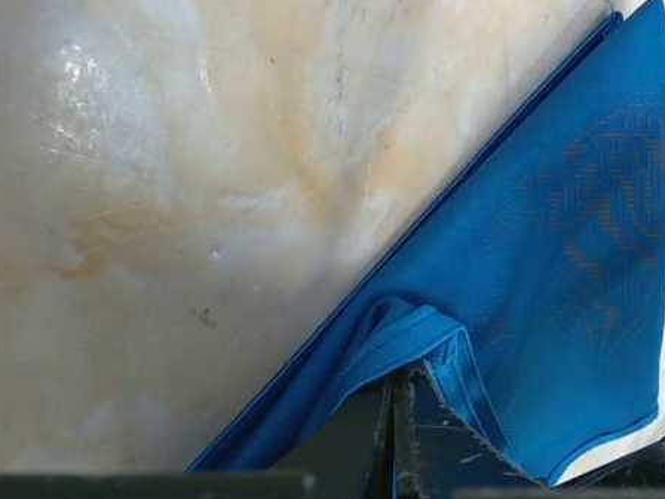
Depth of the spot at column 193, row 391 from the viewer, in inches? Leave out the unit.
4.5
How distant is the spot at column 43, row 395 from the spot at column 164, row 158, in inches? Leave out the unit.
1.5
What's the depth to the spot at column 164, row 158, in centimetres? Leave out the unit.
9.2
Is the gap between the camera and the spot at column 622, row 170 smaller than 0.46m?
Yes
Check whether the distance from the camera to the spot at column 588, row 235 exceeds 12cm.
Yes
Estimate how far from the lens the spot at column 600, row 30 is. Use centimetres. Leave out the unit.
16.3
